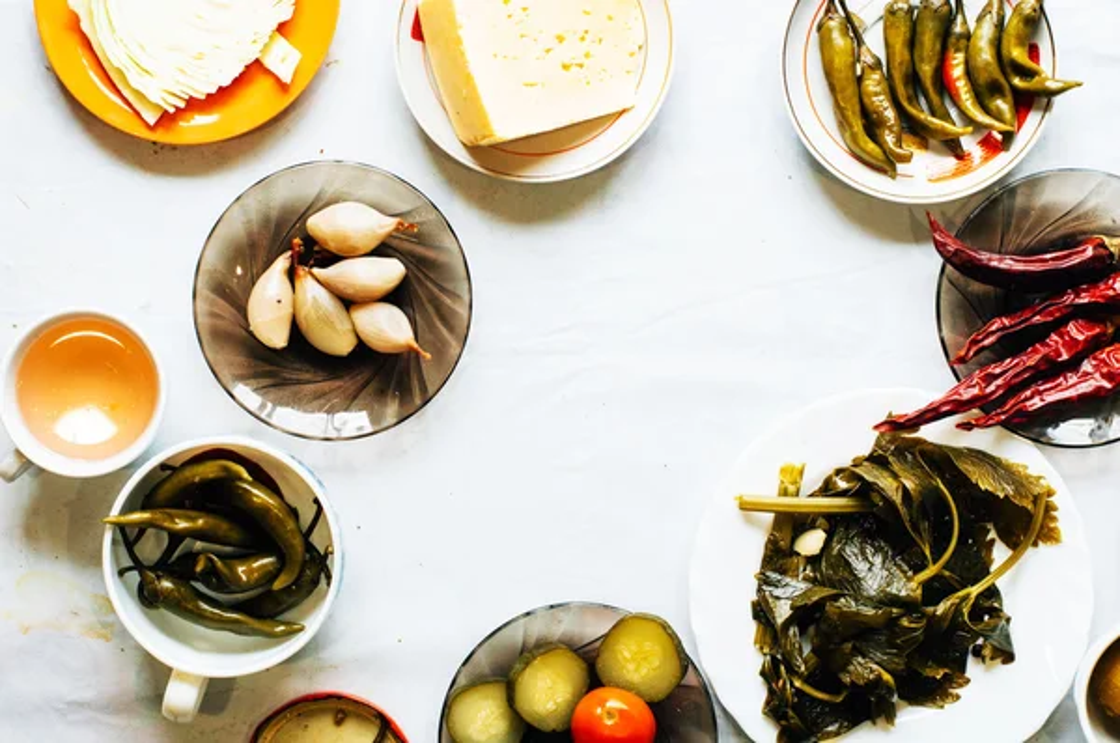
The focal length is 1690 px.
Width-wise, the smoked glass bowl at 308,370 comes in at 5.4 in.
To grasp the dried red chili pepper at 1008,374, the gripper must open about 0.6 in.
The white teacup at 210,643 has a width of 4.4 in.
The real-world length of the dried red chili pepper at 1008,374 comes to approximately 5.0 in.
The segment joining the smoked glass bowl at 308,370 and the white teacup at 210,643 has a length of 5.5 in.
